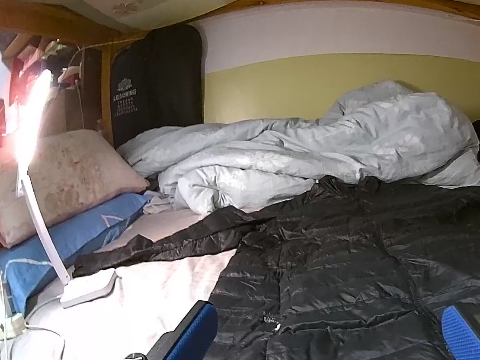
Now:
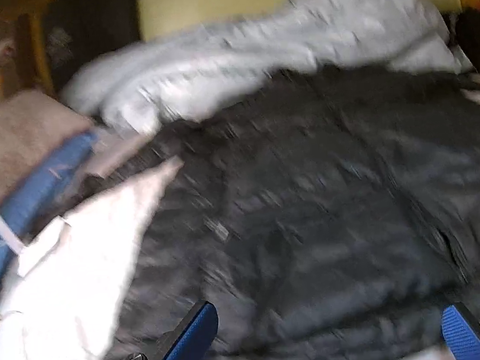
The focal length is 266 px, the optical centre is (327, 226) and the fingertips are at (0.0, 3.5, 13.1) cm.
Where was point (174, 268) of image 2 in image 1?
[231, 345]
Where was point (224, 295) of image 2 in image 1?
out of view
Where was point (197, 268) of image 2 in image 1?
[259, 353]
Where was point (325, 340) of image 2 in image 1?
out of view
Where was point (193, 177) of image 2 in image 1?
[248, 271]
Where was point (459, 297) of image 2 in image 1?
out of view
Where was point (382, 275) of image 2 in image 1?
out of view
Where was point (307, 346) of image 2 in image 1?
out of view
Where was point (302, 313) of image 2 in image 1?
out of view
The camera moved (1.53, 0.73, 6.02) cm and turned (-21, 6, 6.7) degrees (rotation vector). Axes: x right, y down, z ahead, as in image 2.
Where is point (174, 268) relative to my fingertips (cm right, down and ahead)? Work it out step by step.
In image 1: (231, 345)
Lens distortion: too large to triangulate
Estimated depth ~ 17.3 cm
Right of the camera ~ -11.5 cm
Down from the camera ~ 3.1 cm
Offset = (right, down, depth) - fingertips = (-11.5, 3.1, 17.3) - (0.0, 3.5, 13.1) = (-11.5, -0.4, 4.2) cm
If I closed now, would that point be between the fingertips? no
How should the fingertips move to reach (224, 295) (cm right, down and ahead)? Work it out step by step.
In image 1: out of view, so can't triangulate
Estimated depth ~ 15.1 cm
Right of the camera ~ -6.3 cm
Down from the camera ~ 4.2 cm
Offset = (right, down, depth) - fingertips = (-6.3, 4.2, 15.1) - (0.0, 3.5, 13.1) = (-6.3, 0.7, 2.0) cm
If I closed now, would that point be between the fingertips? no
